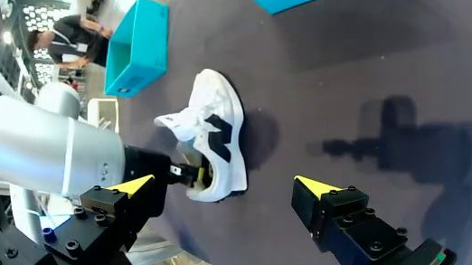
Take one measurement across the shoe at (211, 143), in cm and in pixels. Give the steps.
True span ≈ 22.1 cm
Edge pixels: (190, 96), (232, 190)
Apparent span = √((232 − 190)² + (190 − 96)²) = 103 px
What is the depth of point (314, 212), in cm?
7.8
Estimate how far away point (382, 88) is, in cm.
22.6
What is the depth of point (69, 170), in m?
0.142
